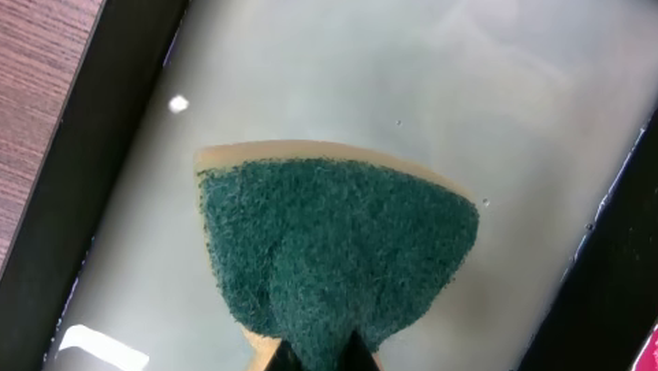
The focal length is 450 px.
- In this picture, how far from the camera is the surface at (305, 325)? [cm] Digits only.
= 9
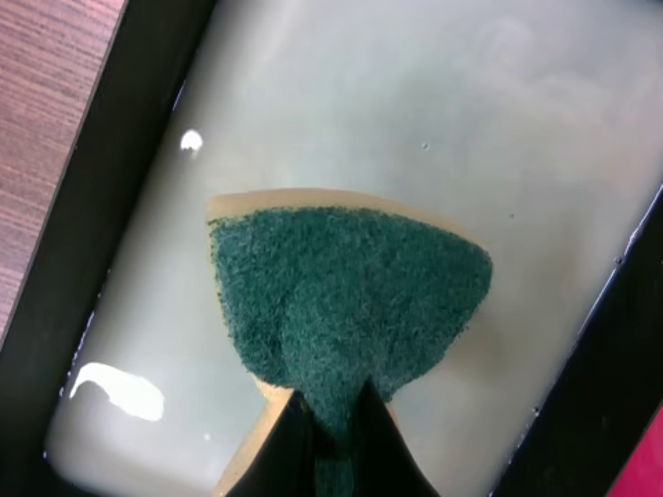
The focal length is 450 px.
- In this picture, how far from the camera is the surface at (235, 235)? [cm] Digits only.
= 9
